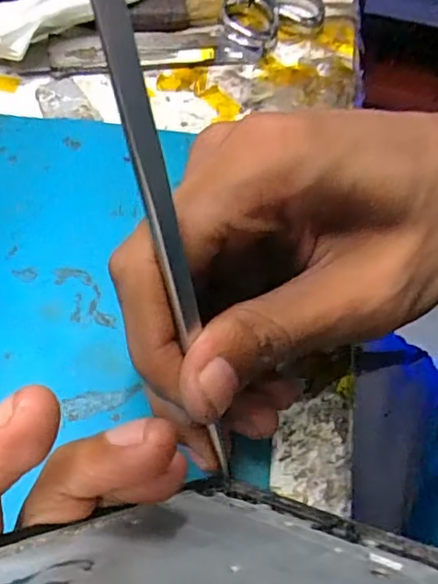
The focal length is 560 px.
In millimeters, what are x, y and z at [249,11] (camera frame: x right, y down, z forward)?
(10, -131, 287)

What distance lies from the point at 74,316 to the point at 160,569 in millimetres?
100

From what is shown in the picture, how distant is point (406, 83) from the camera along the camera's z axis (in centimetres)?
125.0

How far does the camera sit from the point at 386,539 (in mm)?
134

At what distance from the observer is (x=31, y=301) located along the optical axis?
18.0 centimetres

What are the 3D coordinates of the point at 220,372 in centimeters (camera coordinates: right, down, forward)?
(-0.1, 1.9, 12.9)

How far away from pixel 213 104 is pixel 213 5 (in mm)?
61

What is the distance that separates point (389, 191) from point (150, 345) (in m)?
0.067

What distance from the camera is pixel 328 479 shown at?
16.3cm

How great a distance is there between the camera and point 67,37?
10.11 inches

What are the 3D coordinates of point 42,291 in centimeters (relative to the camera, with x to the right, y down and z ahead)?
(-6.1, 0.0, 18.3)

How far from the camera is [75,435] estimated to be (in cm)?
15.7

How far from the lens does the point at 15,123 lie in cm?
22.8

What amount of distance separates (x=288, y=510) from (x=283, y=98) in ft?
0.572

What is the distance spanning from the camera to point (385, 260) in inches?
5.92

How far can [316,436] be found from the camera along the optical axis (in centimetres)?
17.0
